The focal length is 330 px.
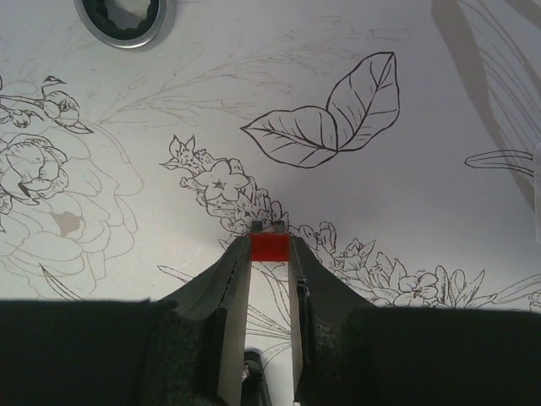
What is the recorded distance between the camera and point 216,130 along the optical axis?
137 millimetres

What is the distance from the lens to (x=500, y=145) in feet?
0.462

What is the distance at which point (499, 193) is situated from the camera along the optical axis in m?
0.148

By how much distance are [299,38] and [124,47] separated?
6.5 cm

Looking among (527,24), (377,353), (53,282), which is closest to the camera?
(377,353)

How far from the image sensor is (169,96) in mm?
133

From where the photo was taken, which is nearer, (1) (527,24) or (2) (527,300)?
(1) (527,24)

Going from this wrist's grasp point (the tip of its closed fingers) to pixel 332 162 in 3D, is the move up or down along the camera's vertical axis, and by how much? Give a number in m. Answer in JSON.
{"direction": "up", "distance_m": 0.036}

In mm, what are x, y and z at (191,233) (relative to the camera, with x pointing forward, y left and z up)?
(152, 37, -13)

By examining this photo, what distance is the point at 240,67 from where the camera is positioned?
13.0 cm

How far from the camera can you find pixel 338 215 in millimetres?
150

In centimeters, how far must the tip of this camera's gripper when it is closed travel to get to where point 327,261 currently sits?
3.4

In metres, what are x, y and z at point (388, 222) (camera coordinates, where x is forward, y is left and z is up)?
(0.151, -0.053, -0.008)

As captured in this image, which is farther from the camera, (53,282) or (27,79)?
(53,282)

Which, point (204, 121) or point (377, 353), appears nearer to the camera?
point (377, 353)

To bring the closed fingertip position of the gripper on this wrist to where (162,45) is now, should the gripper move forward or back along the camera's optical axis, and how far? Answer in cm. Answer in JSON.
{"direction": "back", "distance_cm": 2.2}

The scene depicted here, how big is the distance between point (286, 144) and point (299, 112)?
0.046 feet

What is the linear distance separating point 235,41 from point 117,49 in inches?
1.80

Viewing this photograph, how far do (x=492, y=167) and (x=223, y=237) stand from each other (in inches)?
4.84

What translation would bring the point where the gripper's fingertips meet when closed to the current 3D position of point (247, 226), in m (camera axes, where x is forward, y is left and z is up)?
(0.002, 0.006, 0.008)

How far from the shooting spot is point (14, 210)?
14.7cm

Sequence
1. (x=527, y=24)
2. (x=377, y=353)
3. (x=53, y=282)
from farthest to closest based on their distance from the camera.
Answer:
(x=53, y=282) > (x=527, y=24) > (x=377, y=353)

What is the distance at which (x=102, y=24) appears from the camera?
0.116 meters

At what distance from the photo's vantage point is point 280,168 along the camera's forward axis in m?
0.143

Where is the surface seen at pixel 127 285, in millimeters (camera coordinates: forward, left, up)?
(160, 71, -39)

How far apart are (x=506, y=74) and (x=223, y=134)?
0.117 metres
